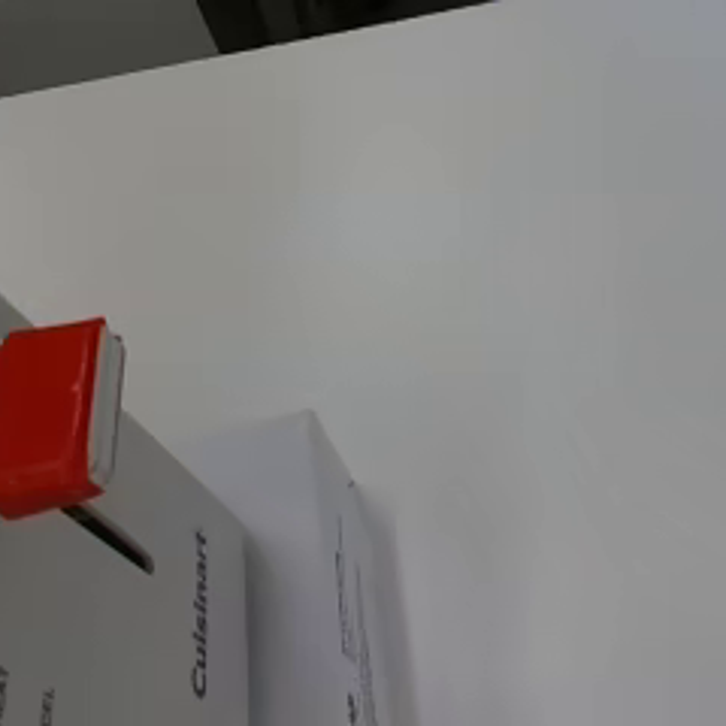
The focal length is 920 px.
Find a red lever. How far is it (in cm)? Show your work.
Location: (49, 412)
Endpoints: (41, 512), (58, 325)
Apparent size = √((58 - 41)² + (512 - 325)²) = 188 px
Physical size ≈ 3.3 cm
Depth = focal length · physical size / apparent size = 920 · 3.3 / 188 = 16.1 cm
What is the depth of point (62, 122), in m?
0.55
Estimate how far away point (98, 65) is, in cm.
138.1
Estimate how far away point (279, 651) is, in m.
0.27
